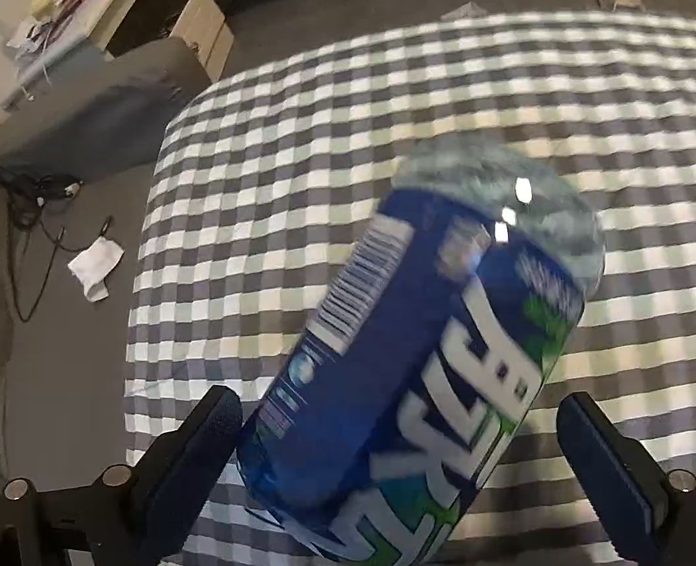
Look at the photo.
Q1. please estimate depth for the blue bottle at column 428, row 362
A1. Roughly 88 mm.

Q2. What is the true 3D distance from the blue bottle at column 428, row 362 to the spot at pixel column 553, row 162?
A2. Roughly 116 mm.

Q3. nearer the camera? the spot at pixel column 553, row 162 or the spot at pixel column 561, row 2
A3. The spot at pixel column 553, row 162.

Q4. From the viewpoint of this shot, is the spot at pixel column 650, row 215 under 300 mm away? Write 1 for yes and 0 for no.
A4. 1

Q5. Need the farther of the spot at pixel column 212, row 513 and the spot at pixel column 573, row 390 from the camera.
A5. The spot at pixel column 212, row 513.

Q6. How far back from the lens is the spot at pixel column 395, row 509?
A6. Roughly 86 mm.

